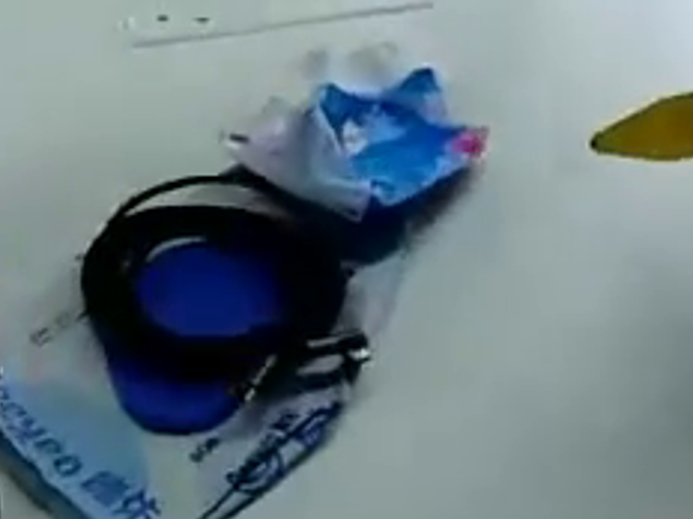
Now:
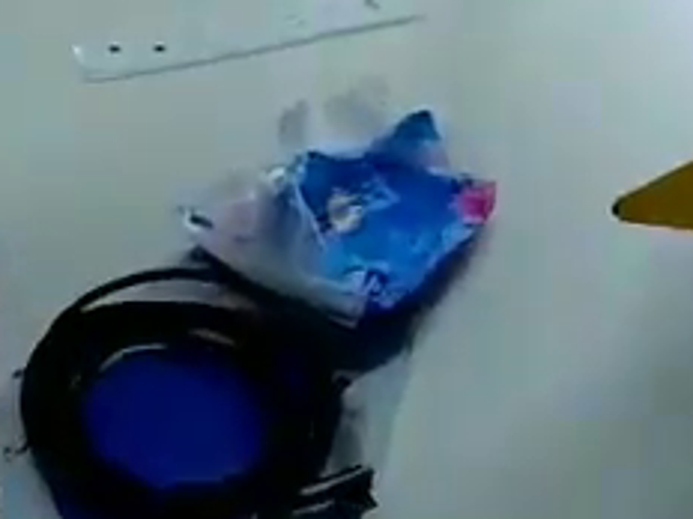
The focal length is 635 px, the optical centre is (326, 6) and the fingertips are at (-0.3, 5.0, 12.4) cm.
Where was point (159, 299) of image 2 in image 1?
[200, 203]
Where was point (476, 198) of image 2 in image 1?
[469, 140]
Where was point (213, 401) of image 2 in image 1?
[241, 276]
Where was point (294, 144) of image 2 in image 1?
[316, 78]
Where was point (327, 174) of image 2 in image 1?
[342, 106]
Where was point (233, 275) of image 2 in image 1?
[264, 182]
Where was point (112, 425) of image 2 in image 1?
[156, 295]
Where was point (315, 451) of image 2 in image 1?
[323, 318]
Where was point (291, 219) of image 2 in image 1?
[313, 130]
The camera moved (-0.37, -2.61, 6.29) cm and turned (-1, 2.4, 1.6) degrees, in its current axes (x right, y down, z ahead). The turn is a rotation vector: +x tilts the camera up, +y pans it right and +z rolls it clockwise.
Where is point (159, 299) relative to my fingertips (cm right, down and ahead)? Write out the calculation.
Same point in image 1: (200, 203)
Lens distortion: too large to triangulate
Depth by eye ≈ 24.1 cm
Right of the camera ≈ -7.1 cm
Down from the camera ≈ 12.4 cm
Offset = (right, down, depth) - fingertips = (-7.1, 12.4, 24.1) - (-0.3, 5.0, 12.4) = (-6.8, 7.4, 11.7) cm
Would the fingertips close on that exact spot? no
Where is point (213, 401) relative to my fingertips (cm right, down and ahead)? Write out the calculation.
Same point in image 1: (241, 276)
Lens distortion: too large to triangulate
Depth by eye ≈ 19.0 cm
Right of the camera ≈ -4.0 cm
Down from the camera ≈ 13.9 cm
Offset = (right, down, depth) - fingertips = (-4.0, 13.9, 19.0) - (-0.3, 5.0, 12.4) = (-3.7, 8.9, 6.6) cm
Would the fingertips close on that exact spot? no
